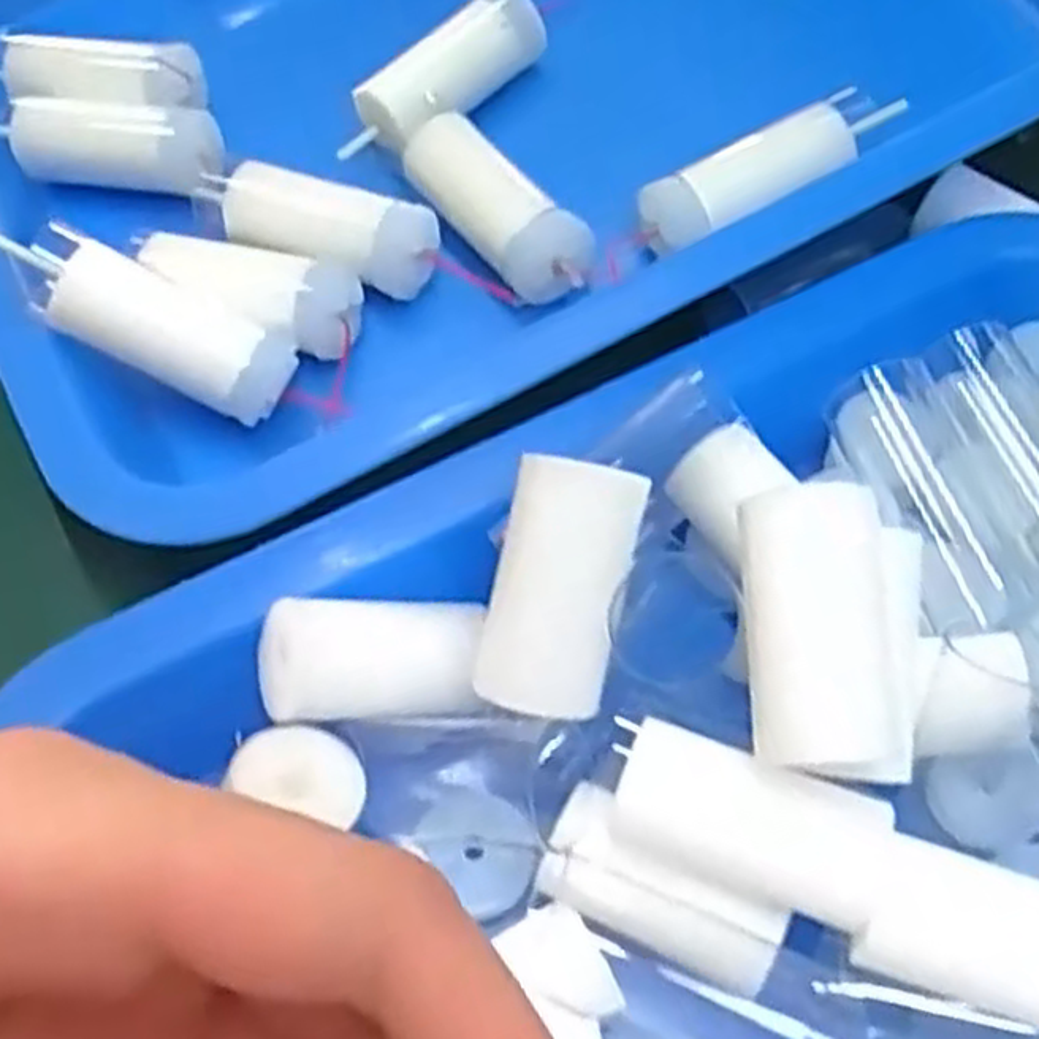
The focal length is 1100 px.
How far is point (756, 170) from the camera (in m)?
0.244
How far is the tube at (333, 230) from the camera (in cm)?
25.5
